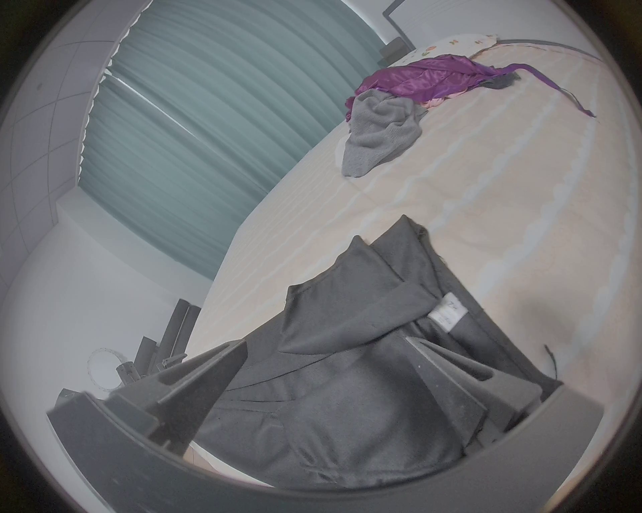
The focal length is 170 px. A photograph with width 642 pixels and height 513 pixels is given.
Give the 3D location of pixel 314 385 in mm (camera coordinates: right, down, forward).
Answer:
(-5, 125, 143)

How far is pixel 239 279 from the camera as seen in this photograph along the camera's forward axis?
21.08 inches

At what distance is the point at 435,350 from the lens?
6.8cm

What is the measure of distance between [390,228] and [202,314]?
3.127ft

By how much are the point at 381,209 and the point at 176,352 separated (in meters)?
2.32

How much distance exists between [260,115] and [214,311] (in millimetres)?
1459

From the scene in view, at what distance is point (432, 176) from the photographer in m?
0.18

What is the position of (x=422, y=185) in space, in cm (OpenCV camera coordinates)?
(12.8, -8.8, 18.9)

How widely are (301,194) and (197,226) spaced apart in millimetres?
1847

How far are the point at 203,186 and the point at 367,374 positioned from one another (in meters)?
1.98

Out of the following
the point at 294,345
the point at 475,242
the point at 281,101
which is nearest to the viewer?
the point at 475,242

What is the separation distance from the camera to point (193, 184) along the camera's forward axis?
1434 mm

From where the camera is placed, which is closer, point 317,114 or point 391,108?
point 391,108

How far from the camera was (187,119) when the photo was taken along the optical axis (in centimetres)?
101.5

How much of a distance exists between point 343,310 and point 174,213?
2.31 metres

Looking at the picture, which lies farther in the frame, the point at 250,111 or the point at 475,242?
the point at 250,111

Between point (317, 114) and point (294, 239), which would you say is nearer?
point (294, 239)

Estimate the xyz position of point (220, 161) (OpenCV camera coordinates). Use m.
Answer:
(-0.913, -0.863, 1.333)

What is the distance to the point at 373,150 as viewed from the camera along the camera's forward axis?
0.901 ft

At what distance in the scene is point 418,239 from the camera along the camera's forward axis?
0.494 feet

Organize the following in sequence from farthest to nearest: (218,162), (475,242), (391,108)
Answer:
(218,162), (391,108), (475,242)

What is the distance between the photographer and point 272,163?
55.05 inches

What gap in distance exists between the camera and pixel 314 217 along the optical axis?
1.188ft
